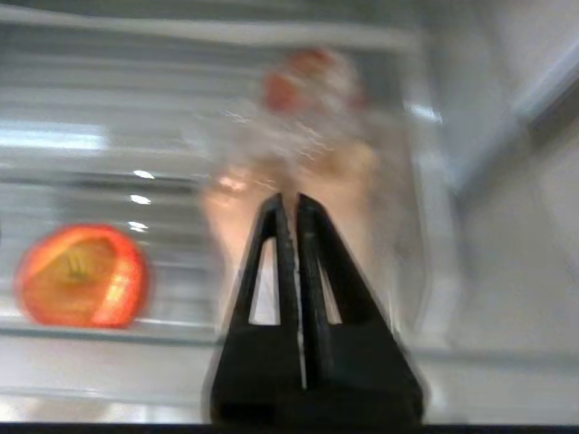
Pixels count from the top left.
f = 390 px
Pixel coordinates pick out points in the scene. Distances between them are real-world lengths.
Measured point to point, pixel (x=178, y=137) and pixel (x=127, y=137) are 1.9 inches apart.
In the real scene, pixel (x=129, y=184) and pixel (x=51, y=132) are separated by 3.6 inches, point to point.
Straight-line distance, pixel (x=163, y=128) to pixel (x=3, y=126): 6.0 inches.
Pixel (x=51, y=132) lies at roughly 13.9 inches from the camera.
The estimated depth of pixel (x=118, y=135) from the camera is 14.2 inches.
